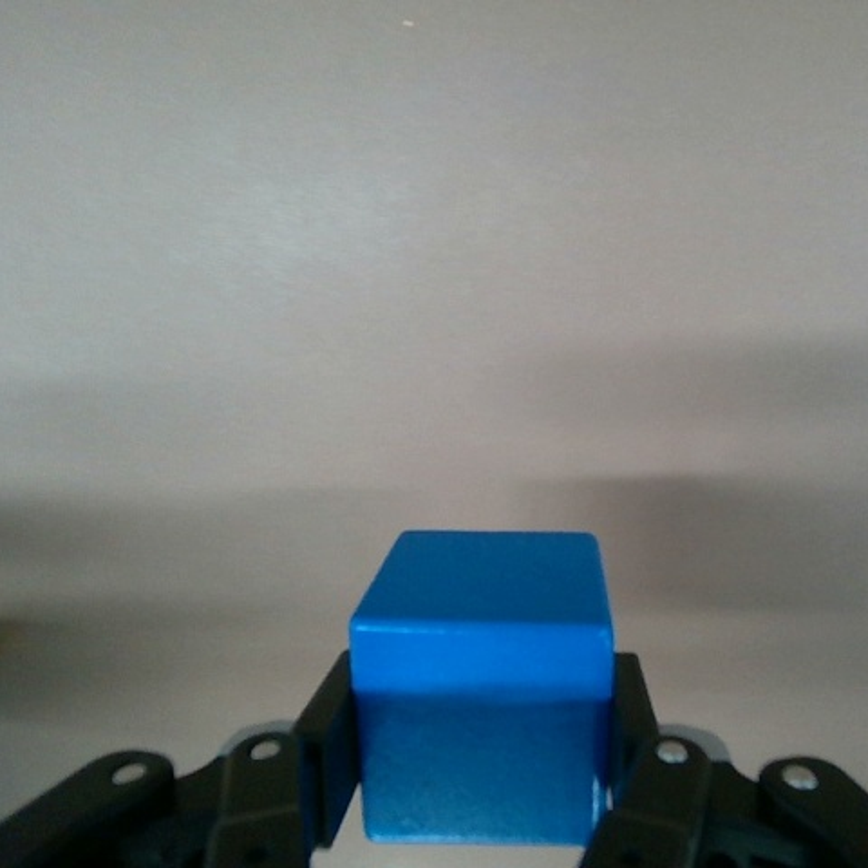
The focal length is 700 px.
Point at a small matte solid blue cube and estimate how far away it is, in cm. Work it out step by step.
Pixel: (481, 628)
Edge pixels: (353, 688), (612, 688)
Span in the image = 612 − 353 = 259 px
True span ≈ 4.9 cm
Depth = focal length × true span / span in the image = 700 × 4.9 / 259 = 13.2 cm
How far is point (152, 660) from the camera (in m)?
0.324
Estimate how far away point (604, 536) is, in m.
0.298
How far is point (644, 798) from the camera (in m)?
0.102
